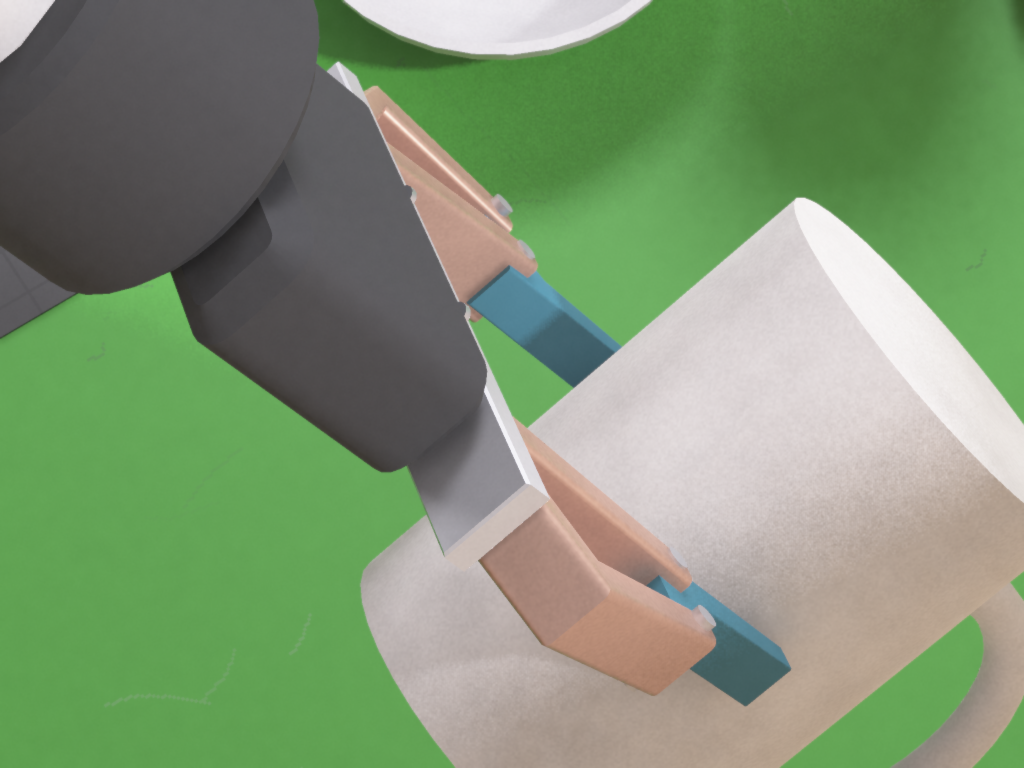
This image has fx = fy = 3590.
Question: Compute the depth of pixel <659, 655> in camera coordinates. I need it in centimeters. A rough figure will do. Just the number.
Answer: 59

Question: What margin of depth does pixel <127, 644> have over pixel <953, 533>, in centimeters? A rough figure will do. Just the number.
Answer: 22

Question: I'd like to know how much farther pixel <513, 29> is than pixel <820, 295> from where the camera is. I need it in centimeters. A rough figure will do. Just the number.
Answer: 27

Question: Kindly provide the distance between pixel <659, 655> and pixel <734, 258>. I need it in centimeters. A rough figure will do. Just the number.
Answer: 10

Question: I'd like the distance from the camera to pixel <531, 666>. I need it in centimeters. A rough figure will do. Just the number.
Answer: 64

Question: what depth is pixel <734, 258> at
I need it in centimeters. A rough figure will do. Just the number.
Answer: 66

